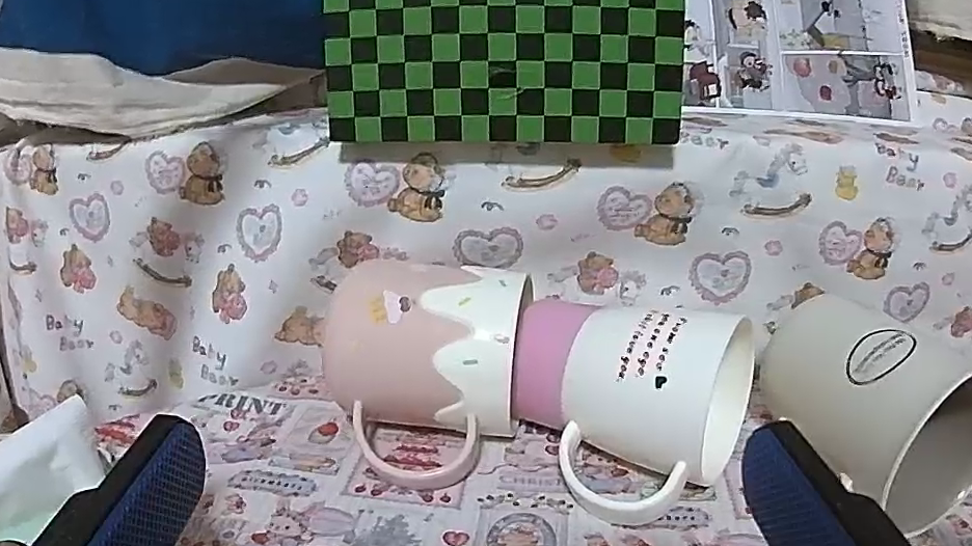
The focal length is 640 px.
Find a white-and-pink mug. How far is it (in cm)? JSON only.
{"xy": [416, 343], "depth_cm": 28.0}
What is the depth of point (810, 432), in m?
0.246
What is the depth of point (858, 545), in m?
0.065
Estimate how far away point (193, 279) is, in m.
0.367
